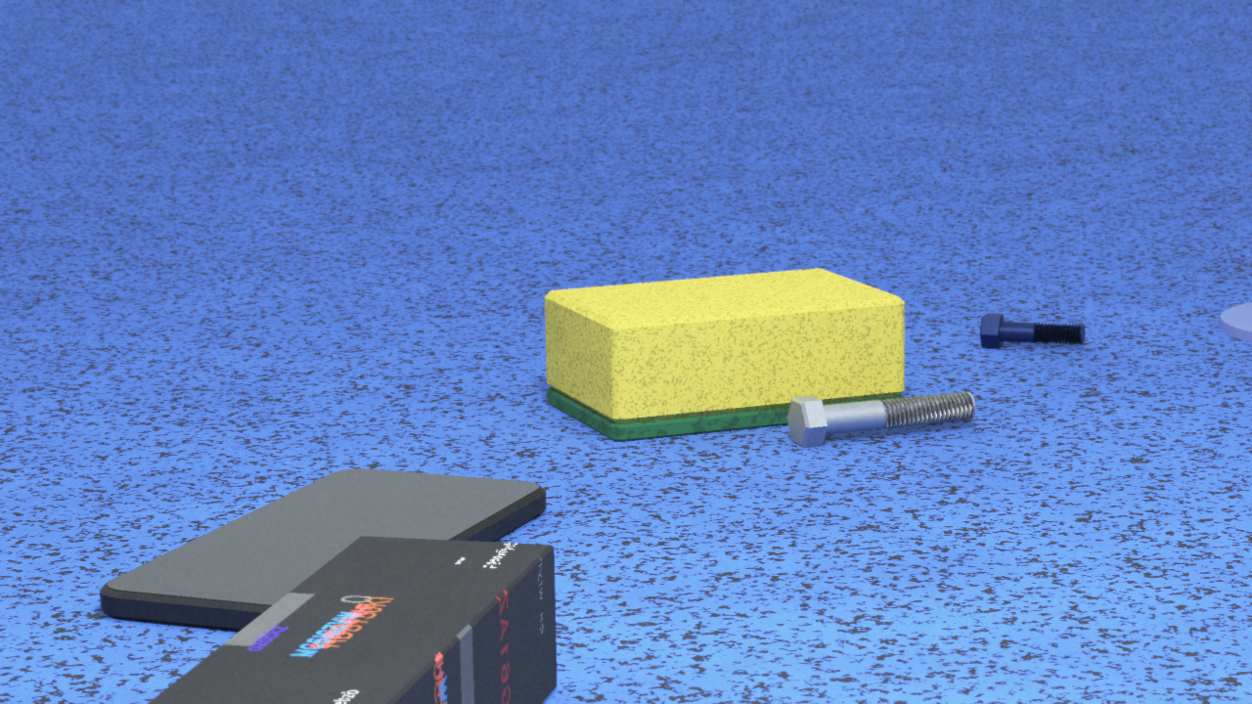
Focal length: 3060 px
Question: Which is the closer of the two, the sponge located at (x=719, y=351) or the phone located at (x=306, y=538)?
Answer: The phone

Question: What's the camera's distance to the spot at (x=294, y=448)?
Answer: 1019 millimeters

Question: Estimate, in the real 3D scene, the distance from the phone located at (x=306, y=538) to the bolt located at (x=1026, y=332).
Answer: 383 millimeters

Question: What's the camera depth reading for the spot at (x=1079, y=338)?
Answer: 1154 millimeters

